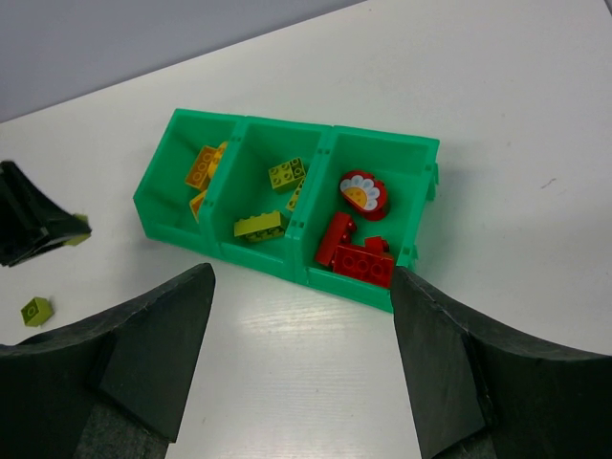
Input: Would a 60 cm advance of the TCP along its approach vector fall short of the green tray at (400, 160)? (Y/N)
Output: N
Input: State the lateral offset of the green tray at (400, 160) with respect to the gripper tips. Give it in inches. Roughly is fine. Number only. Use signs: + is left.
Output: -4
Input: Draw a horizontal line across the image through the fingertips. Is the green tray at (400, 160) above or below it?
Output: above
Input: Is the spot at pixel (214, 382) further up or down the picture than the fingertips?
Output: down
